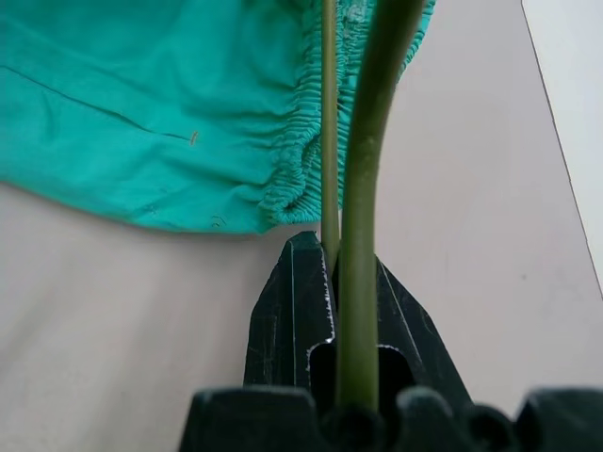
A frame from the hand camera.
In the real scene, pixel 558,104 and pixel 77,88 are separated by 33.0 cm, point to point.
Pixel 174,217 lies at roughly 15.2 cm from the camera.
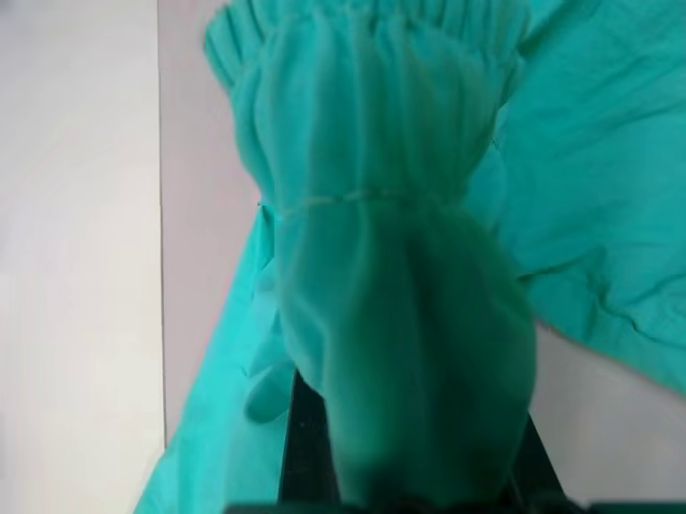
In the real scene, pixel 206,403 and pixel 34,420 are separated by 18.8 cm, point to point.
Pixel 34,420 lies at roughly 29.7 cm from the camera.
